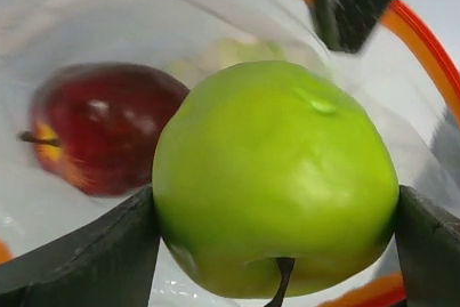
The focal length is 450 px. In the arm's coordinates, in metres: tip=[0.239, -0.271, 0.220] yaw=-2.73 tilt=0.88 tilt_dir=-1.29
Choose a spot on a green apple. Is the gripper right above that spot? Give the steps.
Green apple: at (274, 155)
Where the gripper would land: (279, 191)
Offset right in the picture ≈ -0.005 m
Offset up in the picture ≈ 0.013 m
Picture right, in the arm's axes = (cos(yaw), sin(yaw)) = (cos(-2.73), sin(-2.73)) = (-0.916, -0.400)
Picture up, in the arm's axes = (-sin(yaw), cos(yaw)) = (0.400, -0.916)
Move = offset right × picture right + offset up × picture up = -0.005 × (-0.916, -0.400) + 0.013 × (0.400, -0.916) = (0.010, -0.010) m
New position = tip + move = (0.239, -0.271) + (0.010, -0.010) = (0.249, -0.281) m
Distance to move = √(0.010² + (-0.010)²) = 0.014 m
Lined up (within 0.02 m)? 0.014 < 0.02, so yes
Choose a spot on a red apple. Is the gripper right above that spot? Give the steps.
Red apple: at (98, 126)
Where the gripper would land: (279, 191)
Offset right in the picture ≈ -0.076 m
Offset up in the picture ≈ 0.023 m
Picture right, in the arm's axes = (cos(yaw), sin(yaw)) = (cos(-2.73), sin(-2.73)) = (-0.916, -0.400)
Picture up, in the arm's axes = (-sin(yaw), cos(yaw)) = (0.400, -0.916)
Move = offset right × picture right + offset up × picture up = -0.076 × (-0.916, -0.400) + 0.023 × (0.400, -0.916) = (0.079, 0.009) m
New position = tip + move = (0.239, -0.271) + (0.079, 0.009) = (0.318, -0.262) m
Distance to move = √(0.079² + 0.009²) = 0.080 m
Lined up (within 0.02 m)? 0.080 ≥ 0.02, so no
